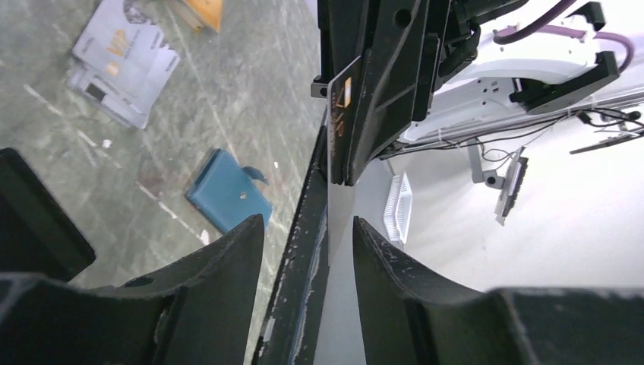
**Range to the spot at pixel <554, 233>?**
It's roughly 60.1 in from the lens.

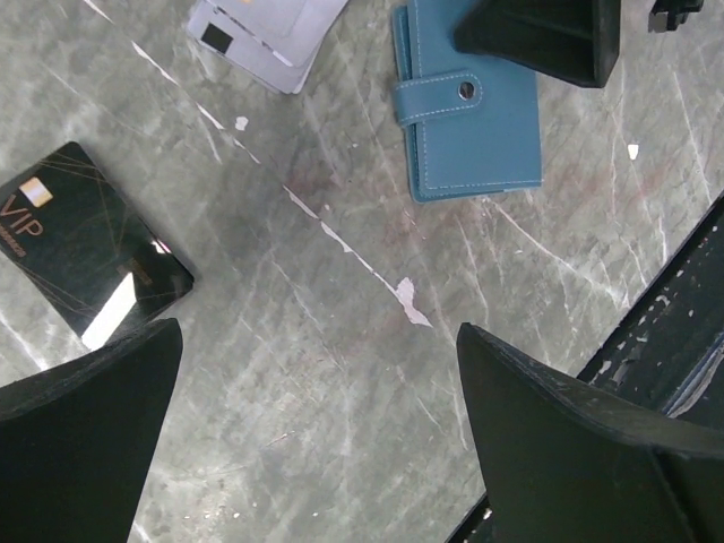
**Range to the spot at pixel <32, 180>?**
It's roughly 8.2 in from the lens.

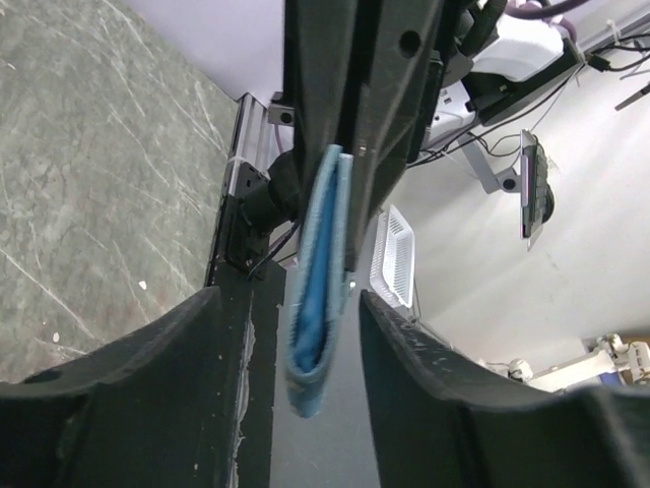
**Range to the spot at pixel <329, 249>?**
It's roughly 5.3 in from the lens.

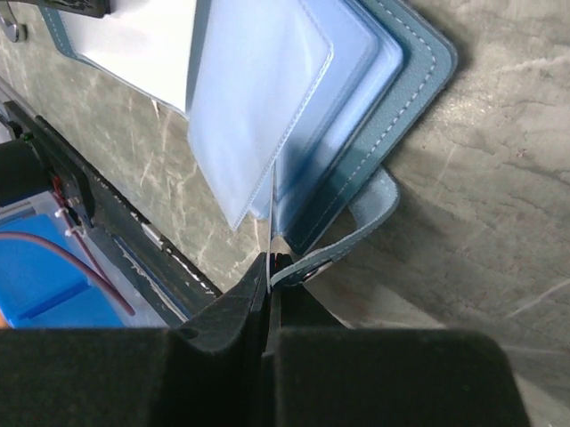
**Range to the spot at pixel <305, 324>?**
It's roughly 3.1 in from the lens.

